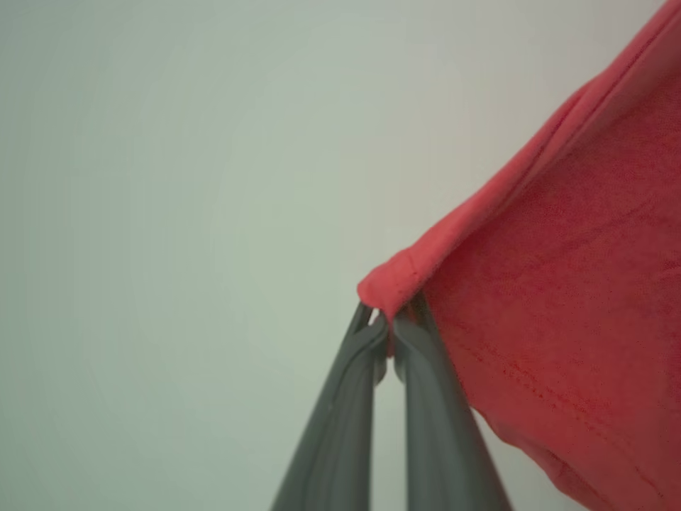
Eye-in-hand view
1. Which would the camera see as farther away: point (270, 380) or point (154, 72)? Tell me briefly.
That's point (154, 72).
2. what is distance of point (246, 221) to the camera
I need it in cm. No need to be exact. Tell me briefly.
37 cm.
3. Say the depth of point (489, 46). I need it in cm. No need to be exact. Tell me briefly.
35 cm.
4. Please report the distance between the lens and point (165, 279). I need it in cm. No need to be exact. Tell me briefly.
37 cm.
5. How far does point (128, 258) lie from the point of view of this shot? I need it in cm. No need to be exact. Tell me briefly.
Depth: 38 cm.
